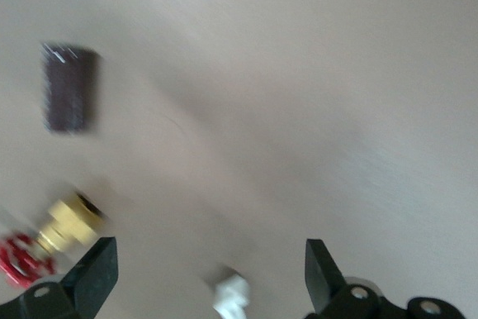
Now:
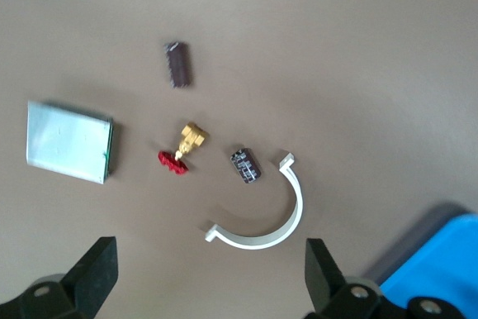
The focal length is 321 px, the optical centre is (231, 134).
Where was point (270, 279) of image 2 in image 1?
out of view
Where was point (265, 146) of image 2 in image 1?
[200, 256]
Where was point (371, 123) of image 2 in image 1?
[379, 255]
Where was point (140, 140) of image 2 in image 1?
out of view
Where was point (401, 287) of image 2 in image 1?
out of view
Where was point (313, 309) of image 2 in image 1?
on the gripper
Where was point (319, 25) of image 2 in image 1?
[339, 81]
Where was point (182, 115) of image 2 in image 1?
[65, 176]
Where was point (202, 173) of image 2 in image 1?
hidden
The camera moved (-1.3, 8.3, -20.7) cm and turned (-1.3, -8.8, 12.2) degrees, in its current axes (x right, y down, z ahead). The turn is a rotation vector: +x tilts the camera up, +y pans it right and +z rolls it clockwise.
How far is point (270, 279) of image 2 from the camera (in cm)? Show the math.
In image 1: out of view, so can't triangulate
Estimated depth ≈ 56.7 cm
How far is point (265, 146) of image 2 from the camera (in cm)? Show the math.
In image 1: (200, 256)
Lens distortion: small
Corrected for the turn = (200, 256) rotated by (1.3, 8.8, -12.2) degrees = (275, 247)
Shift in y = 247 - 146 = 101 px
Pixels from centre = 247 - 134 = 113 px
Depth = (focal length * move down - pixels from centre * move ahead) / shift = (321 * 8.3 - 113 * (-20.7)) / 101 = (2664.3 - (-2339.1)) / 101 = 5003.4 / 101 = 49.5 cm
